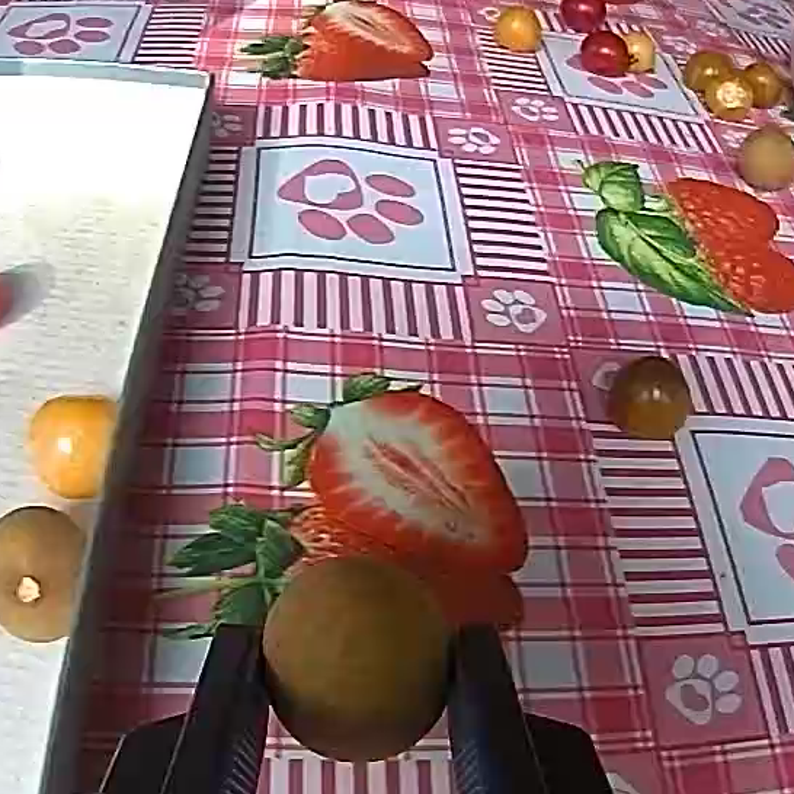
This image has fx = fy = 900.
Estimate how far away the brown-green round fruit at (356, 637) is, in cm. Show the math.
Actual span: about 2.7 cm
Edge pixels: (343, 761), (366, 557)
Span in the image = sqrt((366 - 343)^2 + (761 - 557)^2) = 205 px
Depth = focal length * actual span / span in the image = 900 * 2.7 / 205 = 11.9 cm
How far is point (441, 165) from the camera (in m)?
0.314
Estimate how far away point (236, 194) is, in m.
0.291
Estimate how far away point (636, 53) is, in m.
0.374
